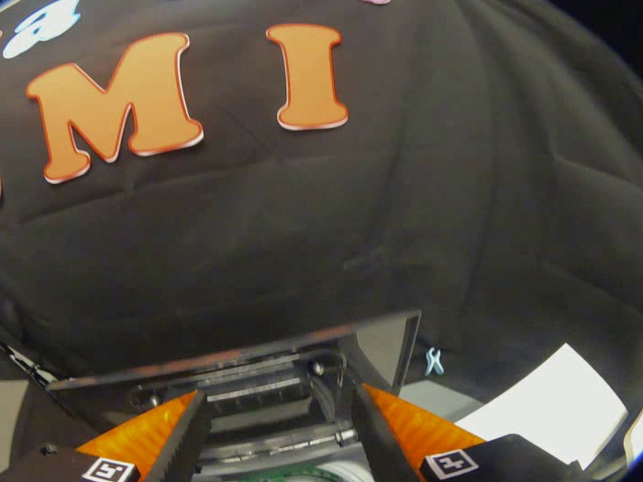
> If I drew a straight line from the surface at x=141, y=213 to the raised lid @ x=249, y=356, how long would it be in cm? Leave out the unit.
51.8
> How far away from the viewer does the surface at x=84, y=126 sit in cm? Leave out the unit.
43.9
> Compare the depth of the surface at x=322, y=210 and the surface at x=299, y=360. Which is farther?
surface at x=322, y=210
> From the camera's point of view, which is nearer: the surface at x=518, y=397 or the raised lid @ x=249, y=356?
raised lid @ x=249, y=356
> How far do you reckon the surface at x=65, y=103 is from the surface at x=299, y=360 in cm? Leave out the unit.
71.2
